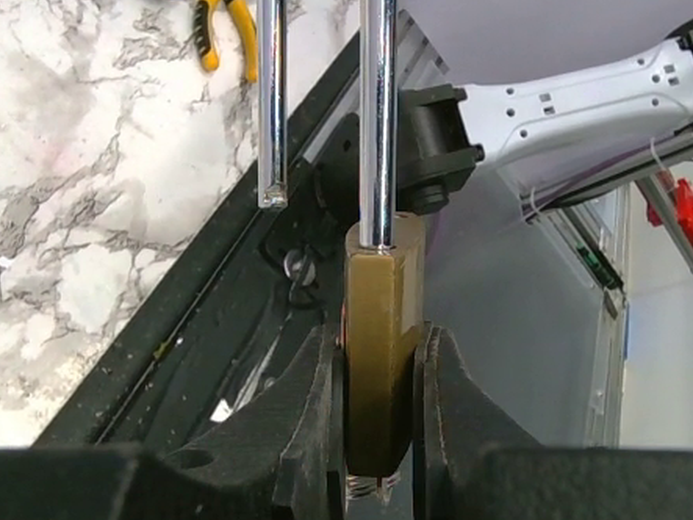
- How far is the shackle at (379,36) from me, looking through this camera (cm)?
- It's 10.7 centimetres away.
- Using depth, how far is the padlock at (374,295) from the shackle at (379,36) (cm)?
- Around 4.6 centimetres, point to point.
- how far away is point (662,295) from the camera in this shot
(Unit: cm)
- The camera is 270.5 centimetres from point (662,295).
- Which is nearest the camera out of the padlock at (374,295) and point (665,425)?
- Going with the padlock at (374,295).
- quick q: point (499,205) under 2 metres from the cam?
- Yep.
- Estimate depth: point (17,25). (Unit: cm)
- Looks like 40.0 centimetres.
